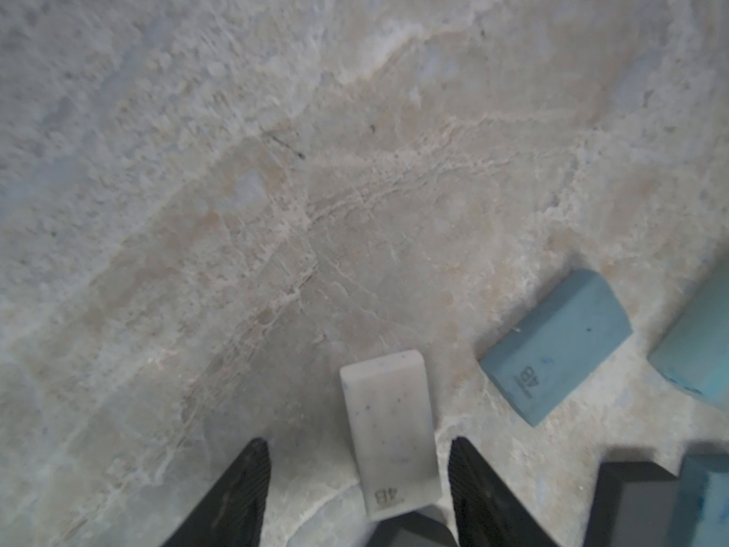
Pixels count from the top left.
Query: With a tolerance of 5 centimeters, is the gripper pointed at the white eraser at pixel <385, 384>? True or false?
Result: True.
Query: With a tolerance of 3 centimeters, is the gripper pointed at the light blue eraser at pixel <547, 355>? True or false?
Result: False.
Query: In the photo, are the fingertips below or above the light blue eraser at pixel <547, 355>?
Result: Below.
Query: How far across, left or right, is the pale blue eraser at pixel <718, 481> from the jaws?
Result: Right by 13.0 centimeters.
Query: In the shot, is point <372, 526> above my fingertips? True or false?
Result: False.
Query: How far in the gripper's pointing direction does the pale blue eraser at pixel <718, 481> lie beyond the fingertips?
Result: 0.7 centimeters.
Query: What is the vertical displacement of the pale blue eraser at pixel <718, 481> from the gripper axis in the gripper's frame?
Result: Down by 2.8 centimeters.
